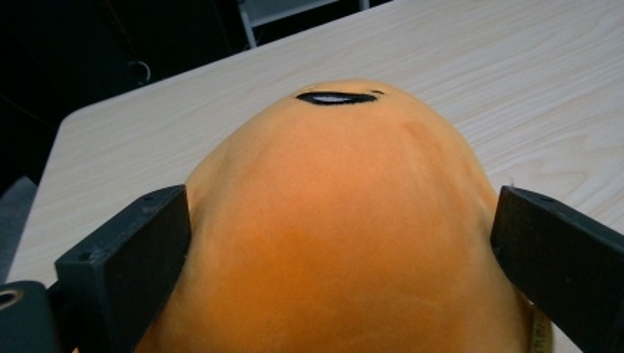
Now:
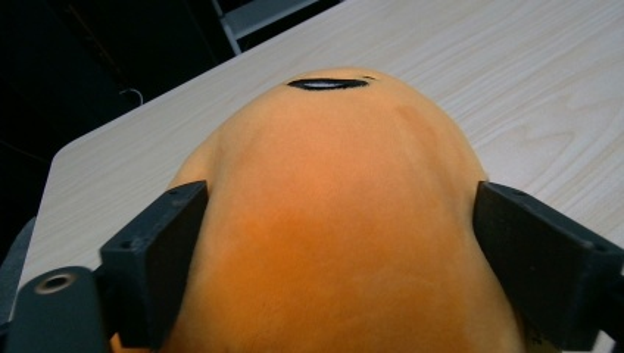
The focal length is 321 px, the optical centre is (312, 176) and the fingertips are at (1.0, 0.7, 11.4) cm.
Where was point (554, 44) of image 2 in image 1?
[576, 83]
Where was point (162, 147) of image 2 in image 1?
[176, 128]
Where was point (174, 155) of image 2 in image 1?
[187, 137]
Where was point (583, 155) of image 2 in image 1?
[594, 195]
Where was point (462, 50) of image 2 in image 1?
[485, 76]
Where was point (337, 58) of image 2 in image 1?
[360, 64]
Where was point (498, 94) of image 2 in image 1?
[516, 125]
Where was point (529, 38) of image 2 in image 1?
[552, 74]
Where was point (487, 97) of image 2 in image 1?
[506, 126]
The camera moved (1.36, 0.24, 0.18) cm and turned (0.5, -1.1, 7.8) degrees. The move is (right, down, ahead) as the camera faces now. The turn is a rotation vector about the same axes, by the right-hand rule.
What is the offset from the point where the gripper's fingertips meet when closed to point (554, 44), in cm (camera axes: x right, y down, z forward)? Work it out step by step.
Same point in image 1: (576, 83)
Lens distortion: small
With the camera's turn undone = (576, 83) rotated by (-0.5, 1.1, -7.8) degrees = (570, 49)
Parallax in x = 570 - 554 = 16 px
Pixels from centre = 570 - 312 = 258 px
Depth = (focal length × move right - pixels from centre × move ahead) / parallax = (321 × 1.36 - 258 × 0.18) / 16 = (436.56 - 46.44) / 16 = 390.12 / 16 = 24.4 cm
Right of the camera ≈ 18.6 cm
Down from the camera ≈ -10.2 cm
From the fingertips = (right, down, depth) - fingertips = (18.6, -10.2, 24.4) - (1.0, 0.7, 11.4) = (17.6, -10.9, 13.0) cm
Between the fingers? no
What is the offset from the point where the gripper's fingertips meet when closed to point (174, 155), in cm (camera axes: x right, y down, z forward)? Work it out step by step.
Same point in image 1: (187, 137)
Lens distortion: small
With the camera's turn undone = (187, 137) rotated by (-0.5, 1.1, -7.8) degrees = (190, 157)
Parallax in x = 190 - 174 = 16 px
Pixels from centre = 190 - 312 = -122 px
Depth = (focal length × move right - pixels from centre × move ahead) / parallax = (321 × 1.36 - (-122) × 0.18) / 16 = (436.56 - (-21.96)) / 16 = 458.52 / 16 = 28.7 cm
Right of the camera = (x - centre x) × depth / focal length = (174 - 312) × 28.7 / 321 = -12.3 cm
Down from the camera = (y - centre y) × depth / focal length = (155 - 176) × 28.7 / 321 = -1.9 cm
From the fingertips = (right, down, depth) - fingertips = (-12.3, -1.9, 28.7) - (1.0, 0.7, 11.4) = (-13.3, -2.6, 17.3) cm
Between the fingers? no
